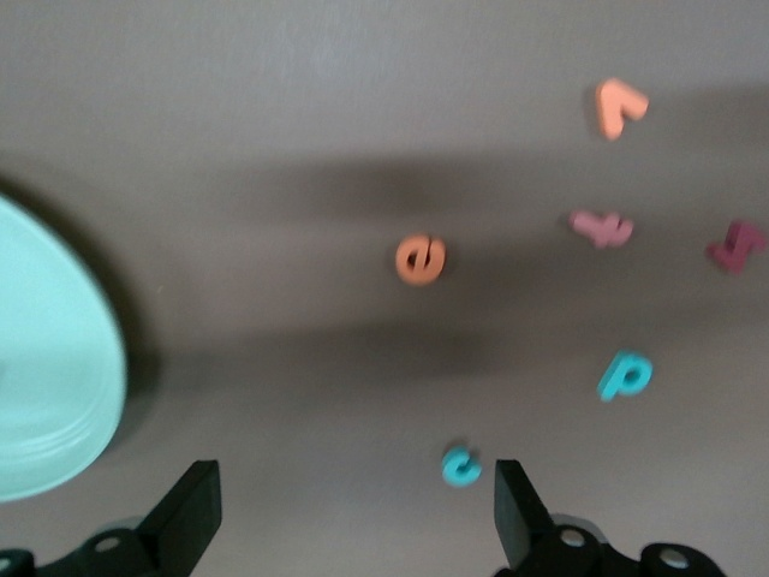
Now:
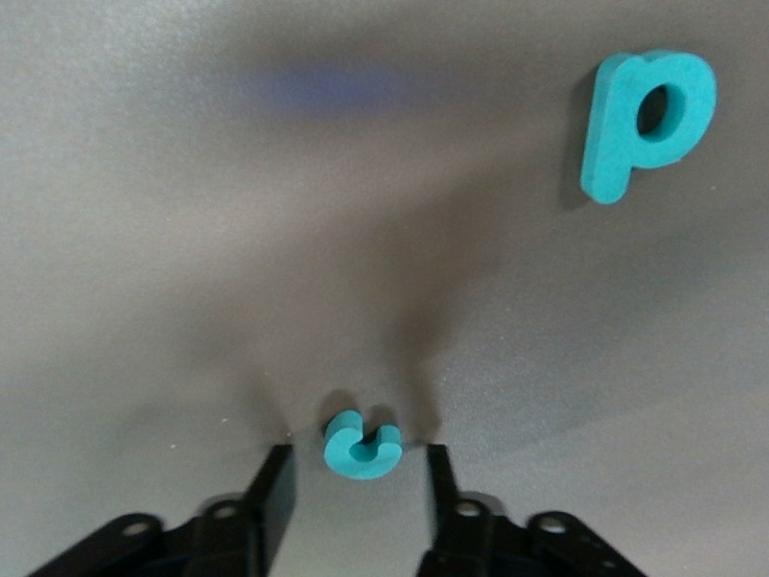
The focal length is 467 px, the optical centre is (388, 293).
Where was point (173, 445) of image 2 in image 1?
[374, 439]
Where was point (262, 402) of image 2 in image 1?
[429, 431]
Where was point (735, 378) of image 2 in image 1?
[624, 486]
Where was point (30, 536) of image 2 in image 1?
[263, 463]
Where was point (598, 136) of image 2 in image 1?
[610, 376]
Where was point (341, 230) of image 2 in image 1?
[507, 374]
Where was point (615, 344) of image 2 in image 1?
[583, 454]
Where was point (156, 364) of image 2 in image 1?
[398, 400]
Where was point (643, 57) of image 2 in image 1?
[632, 357]
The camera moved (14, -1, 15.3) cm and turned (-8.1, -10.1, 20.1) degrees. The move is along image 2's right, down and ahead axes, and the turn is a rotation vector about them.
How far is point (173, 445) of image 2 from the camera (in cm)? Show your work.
Same point in image 1: (374, 439)
Lens distortion: small
With the camera's turn undone = (374, 439) rotated by (8.1, 10.1, -20.1) degrees = (494, 354)
Shift in x = 494 - 173 = 321 px
Pixels from centre = 494 - 388 = 106 px
Depth = (focal length * move right - pixels from centre * move ahead) / shift = (467 * 14 - 106 * 15.3) / 321 = (6538 - 1621.8) / 321 = 4916.2 / 321 = 15.3 cm
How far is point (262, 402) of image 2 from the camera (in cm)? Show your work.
Same point in image 1: (429, 431)
Lens distortion: small
With the camera's turn undone = (429, 431) rotated by (8.1, 10.1, -20.1) degrees = (545, 330)
Shift in x = 545 - 262 = 283 px
Pixels from centre = 545 - 388 = 157 px
Depth = (focal length * move right - pixels from centre * move ahead) / shift = (467 * 14 - 157 * 15.3) / 283 = (6538 - 2402.1) / 283 = 4135.9 / 283 = 14.6 cm
